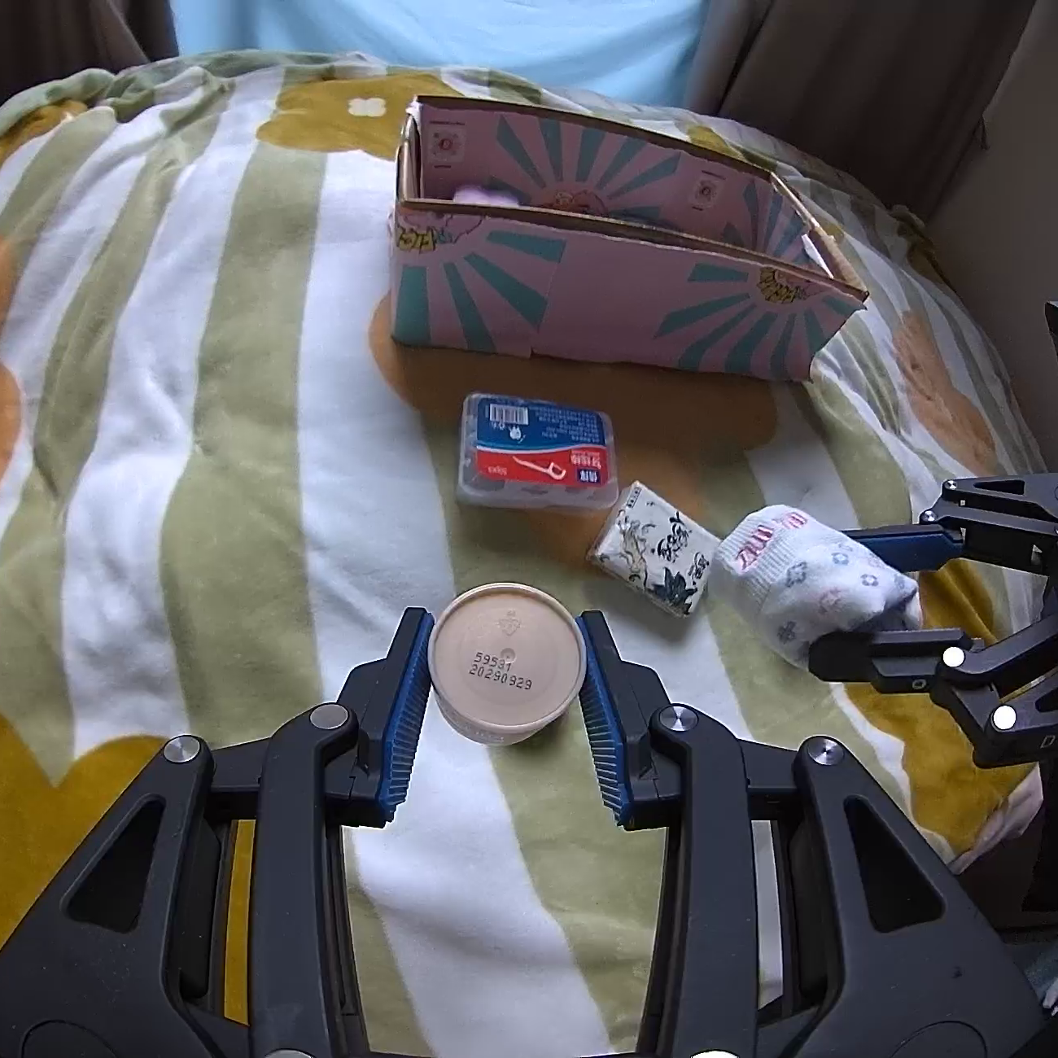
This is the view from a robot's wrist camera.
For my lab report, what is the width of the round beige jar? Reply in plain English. Somewhere near 34 mm.
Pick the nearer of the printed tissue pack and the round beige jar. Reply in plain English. The round beige jar sits closer.
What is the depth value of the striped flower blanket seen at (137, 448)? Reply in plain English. Depth: 236 mm.
